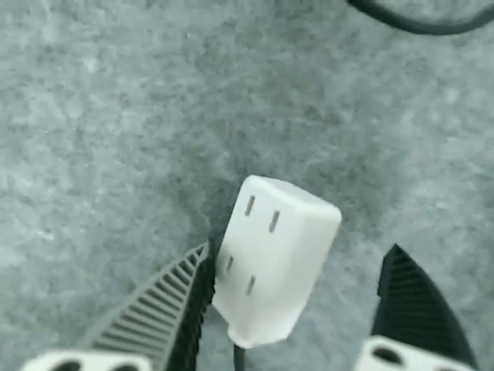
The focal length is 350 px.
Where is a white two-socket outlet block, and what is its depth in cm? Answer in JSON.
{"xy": [282, 228], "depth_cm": 9.8}
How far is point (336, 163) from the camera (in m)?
0.130
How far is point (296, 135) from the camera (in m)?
0.125
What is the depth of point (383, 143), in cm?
13.2
